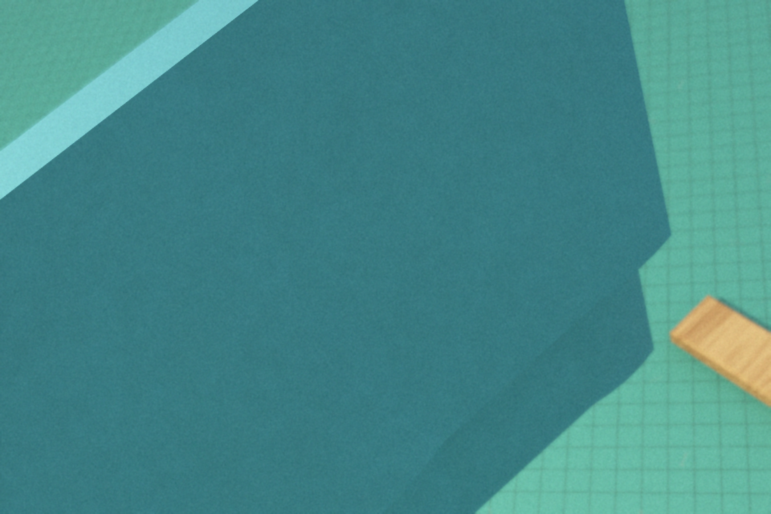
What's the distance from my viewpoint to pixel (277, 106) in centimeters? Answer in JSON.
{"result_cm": 22}
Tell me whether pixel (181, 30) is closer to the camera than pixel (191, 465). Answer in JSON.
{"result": true}
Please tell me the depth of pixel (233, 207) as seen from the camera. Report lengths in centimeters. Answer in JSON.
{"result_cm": 22}
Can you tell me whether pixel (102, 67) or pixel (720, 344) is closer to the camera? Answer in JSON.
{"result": "pixel (720, 344)"}
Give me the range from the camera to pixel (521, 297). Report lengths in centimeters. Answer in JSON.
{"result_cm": 30}
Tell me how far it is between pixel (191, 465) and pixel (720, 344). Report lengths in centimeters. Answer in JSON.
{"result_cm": 37}
